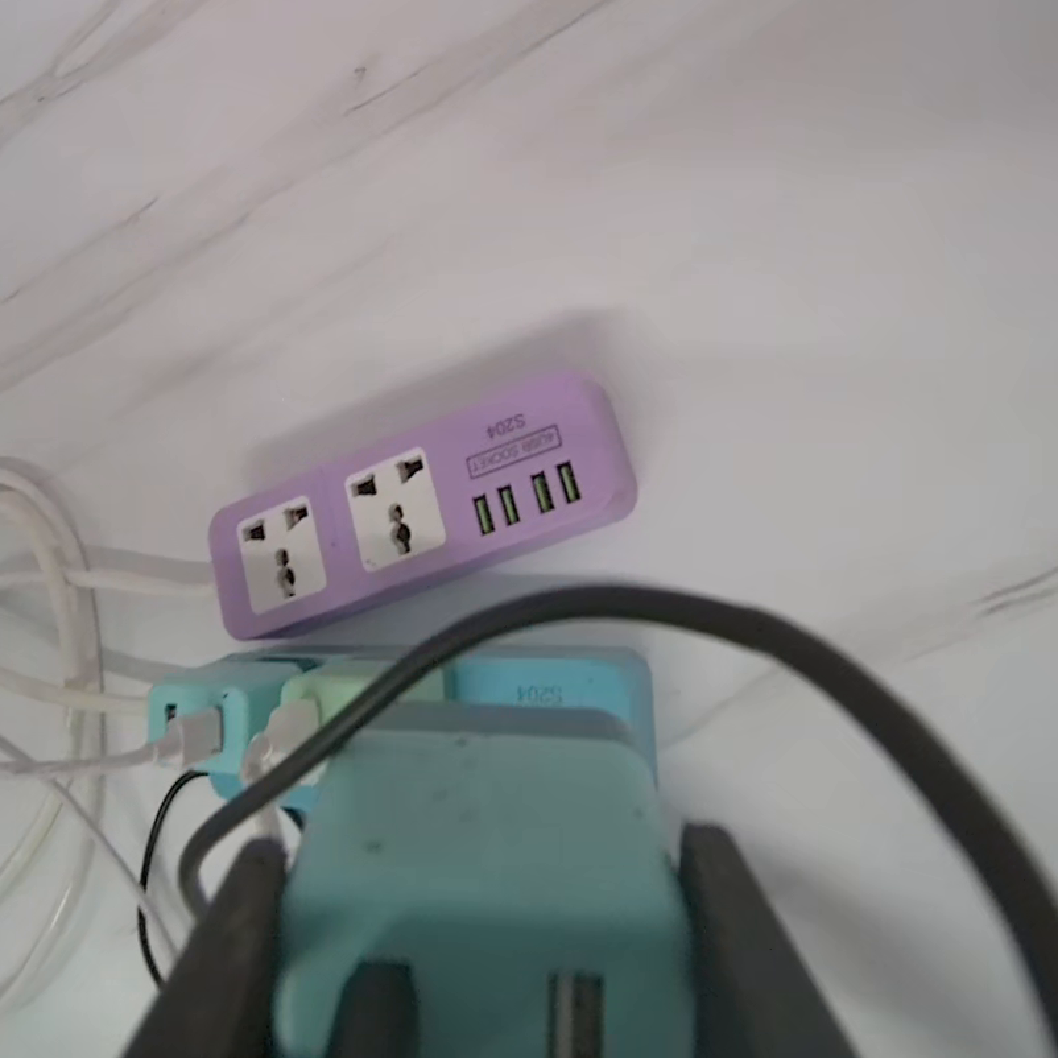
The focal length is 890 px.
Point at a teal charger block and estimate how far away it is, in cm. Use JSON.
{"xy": [484, 864], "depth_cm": 8.7}
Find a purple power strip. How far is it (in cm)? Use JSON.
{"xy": [511, 474], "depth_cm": 29.7}
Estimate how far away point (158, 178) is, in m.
0.427
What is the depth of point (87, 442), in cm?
41.9
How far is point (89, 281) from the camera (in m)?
0.435
